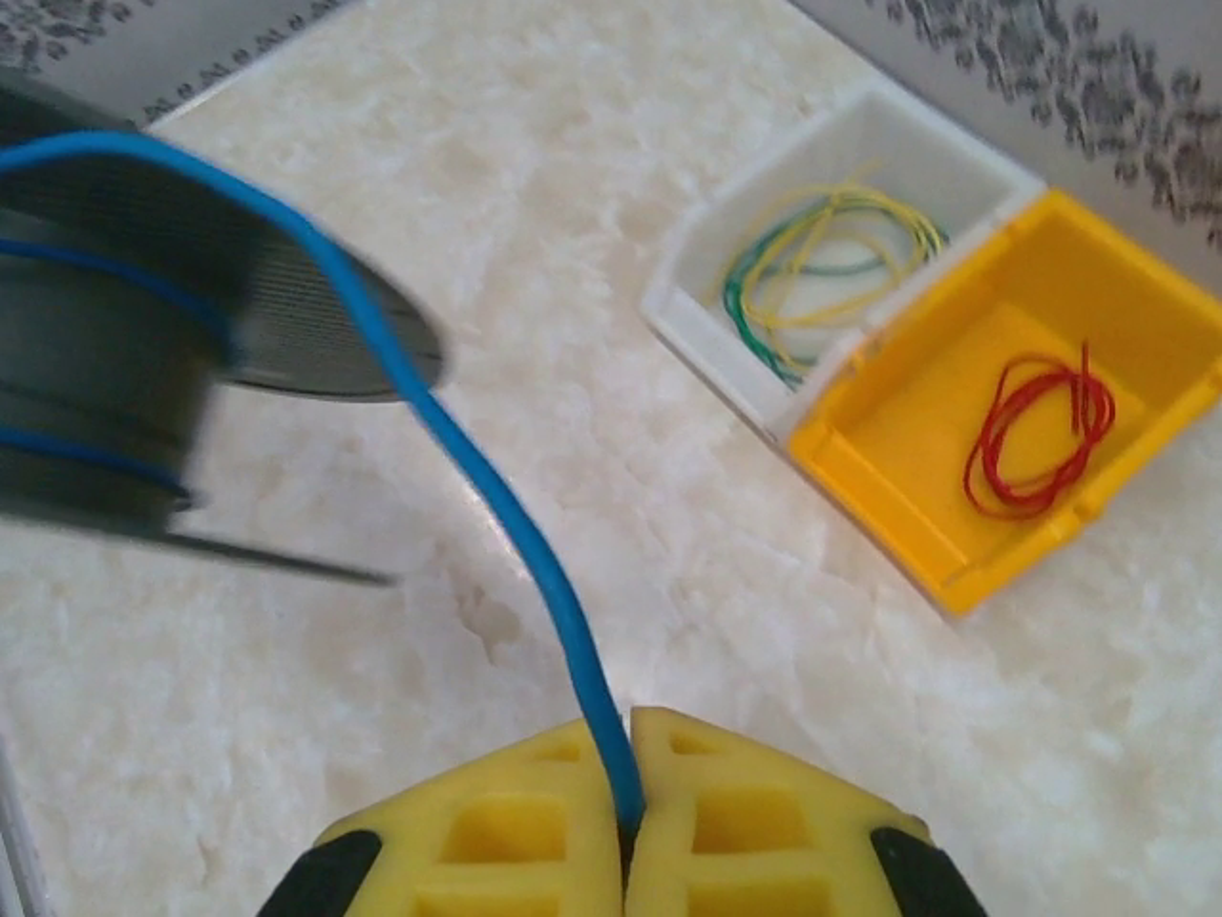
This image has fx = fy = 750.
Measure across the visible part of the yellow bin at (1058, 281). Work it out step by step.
Physical size ~ 18.4 cm
Edges: (872, 533), (1155, 260)
Size in the image = sqrt((1155 - 872)**2 + (533 - 260)**2) = 393 px
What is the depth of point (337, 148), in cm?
57.2
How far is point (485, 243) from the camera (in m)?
0.516
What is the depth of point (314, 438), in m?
0.479
